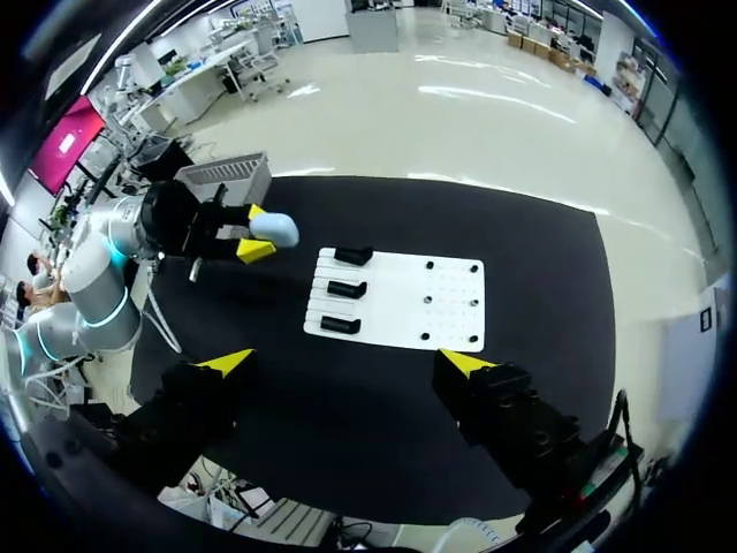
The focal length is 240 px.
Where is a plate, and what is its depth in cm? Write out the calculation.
Location: (392, 289)
Edge pixels: (392, 347), (401, 254)
Apparent size = √((401 - 392)² + (347 - 254)²) = 93 px
True size ≈ 15.7 cm
Depth = focal length · true size / apparent size = 240 · 15.7 / 93 = 40.5 cm
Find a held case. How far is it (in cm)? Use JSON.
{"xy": [274, 230], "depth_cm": 23.5}
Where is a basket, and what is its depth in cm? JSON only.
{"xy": [225, 177], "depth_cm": 56.6}
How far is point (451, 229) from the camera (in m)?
0.425
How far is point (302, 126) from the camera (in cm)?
189.0
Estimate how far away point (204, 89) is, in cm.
240.5
